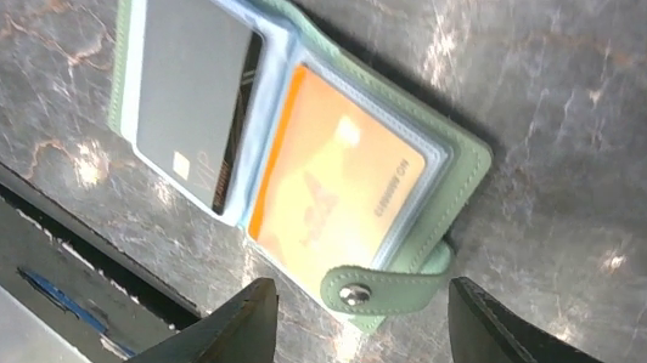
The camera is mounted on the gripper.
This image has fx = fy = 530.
1. To push the card holder at (468, 165) out of the shot without it ever being centred, should the camera turn right or left?
left
2. Sweeping upward from the bottom border of the picture, would the orange card at (341, 196) be reached after the dark grey card at (189, 86)?
no
3. If y counts upward from the bottom of the image, does min(y of the orange card at (341, 196), y of the dark grey card at (189, 86)) equal the y of the orange card at (341, 196)?
yes
4. Which side of the orange card at (341, 196), left or right in the camera view, faces away from the dark grey card at (189, 86)?
right
5. Would light from a torch held at the dark grey card at (189, 86) have to travel left or right across the picture to reach the orange card at (341, 196)?
right
